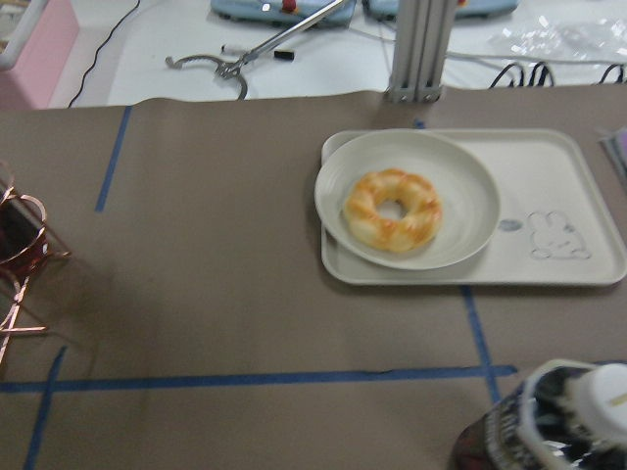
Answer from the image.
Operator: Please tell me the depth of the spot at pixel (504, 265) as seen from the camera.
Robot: 472 millimeters from the camera.
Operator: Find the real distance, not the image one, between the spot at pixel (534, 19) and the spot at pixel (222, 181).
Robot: Roughly 756 millimeters.
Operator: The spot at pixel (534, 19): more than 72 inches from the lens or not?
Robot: Nope.
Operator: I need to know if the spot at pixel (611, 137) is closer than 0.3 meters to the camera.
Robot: Nope.
